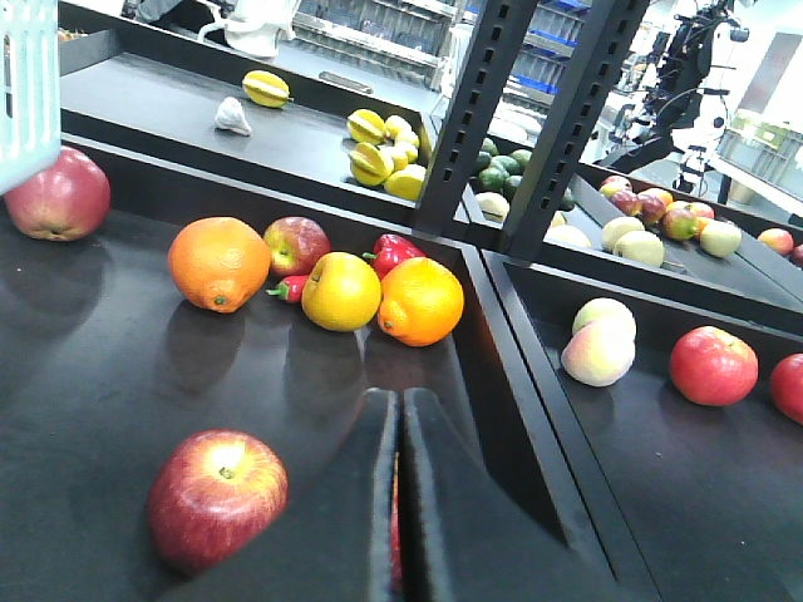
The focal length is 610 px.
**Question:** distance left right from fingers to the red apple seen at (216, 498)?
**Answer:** It's 9.9 cm to the left.

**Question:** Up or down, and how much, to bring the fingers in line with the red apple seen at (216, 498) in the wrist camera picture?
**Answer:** Should be 15.5 cm down.

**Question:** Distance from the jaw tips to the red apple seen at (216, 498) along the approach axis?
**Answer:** 17.5 cm from the fingertips.

